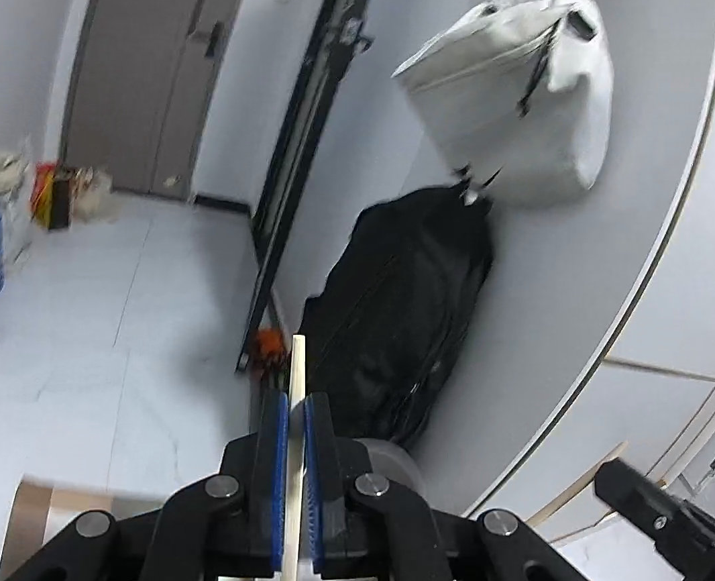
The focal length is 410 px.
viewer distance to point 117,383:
92.3cm
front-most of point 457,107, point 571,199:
Point 457,107
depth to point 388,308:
49.3cm
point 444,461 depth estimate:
54.9cm
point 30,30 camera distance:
106.8cm
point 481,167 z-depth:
41.4cm
